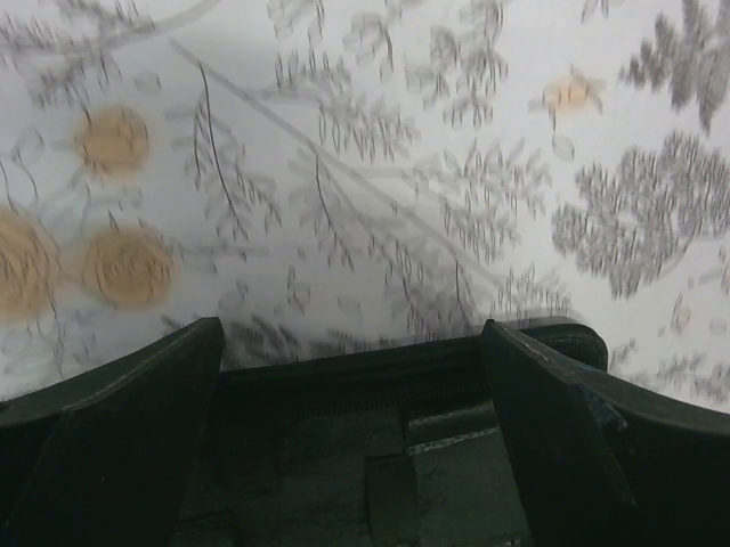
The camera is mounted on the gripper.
Is distance camera to the spot at (265, 266) smaller than 9.4 cm?
no
Estimate the true distance between the spot at (373, 486) and the spot at (233, 336). Measure in centimeters.
about 7.4 cm
Which of the spot at (253, 529) and the spot at (290, 132) is at the front, depth-wise?
the spot at (290, 132)
What's the as-the-crow-flies distance from the spot at (148, 509) to the spot at (265, 266), in centimeters?
about 7.6 cm
quick q: the spot at (148, 509) farther from cam than the spot at (233, 336)?
no
how far between the spot at (416, 327) and the spot at (290, 132)
Measure in centimeters.
about 7.8 cm
Find the distance between the spot at (373, 486) and the camera. Measure in centimeters.
about 16.1 cm
Tell me the distance from the viewpoint to the spot at (416, 327). Measure in centimeters.
about 15.9 cm
